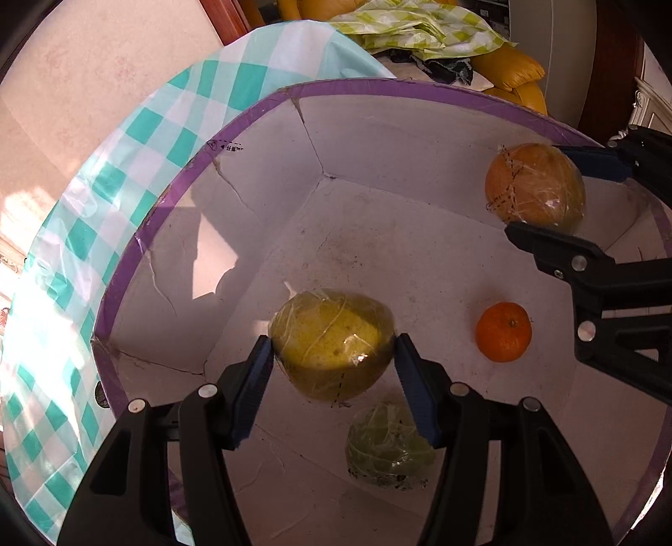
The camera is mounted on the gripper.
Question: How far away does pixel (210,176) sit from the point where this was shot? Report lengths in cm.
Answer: Estimated at 16.7 centimeters.

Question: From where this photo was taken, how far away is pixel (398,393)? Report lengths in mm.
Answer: 163 millimeters.

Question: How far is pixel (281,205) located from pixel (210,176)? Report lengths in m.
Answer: Roughly 0.080 meters in a straight line.

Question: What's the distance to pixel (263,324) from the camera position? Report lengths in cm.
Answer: Maybe 21.0 centimeters.

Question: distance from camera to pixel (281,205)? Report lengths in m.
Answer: 0.234 meters.

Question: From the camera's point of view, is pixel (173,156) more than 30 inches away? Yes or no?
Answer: No.

